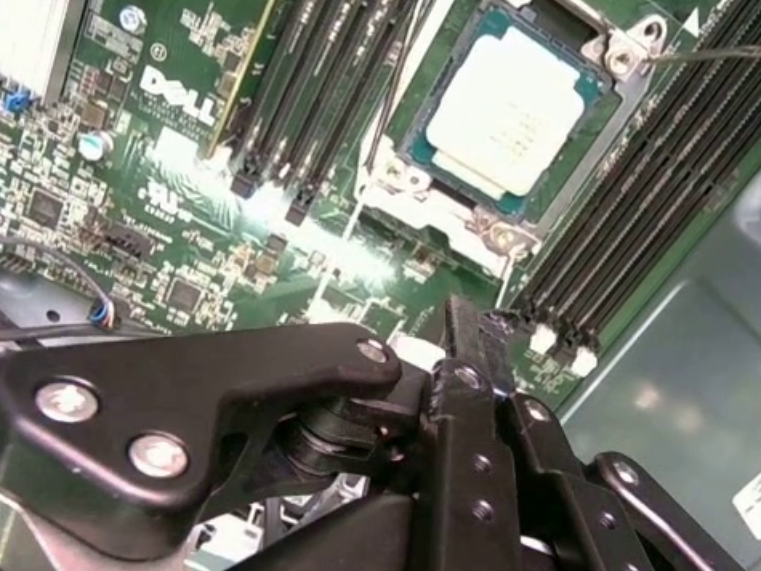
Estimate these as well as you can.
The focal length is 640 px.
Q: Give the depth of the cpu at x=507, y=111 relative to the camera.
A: approx. 21.2 centimeters
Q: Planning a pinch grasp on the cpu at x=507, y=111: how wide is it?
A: approx. 4.3 centimeters
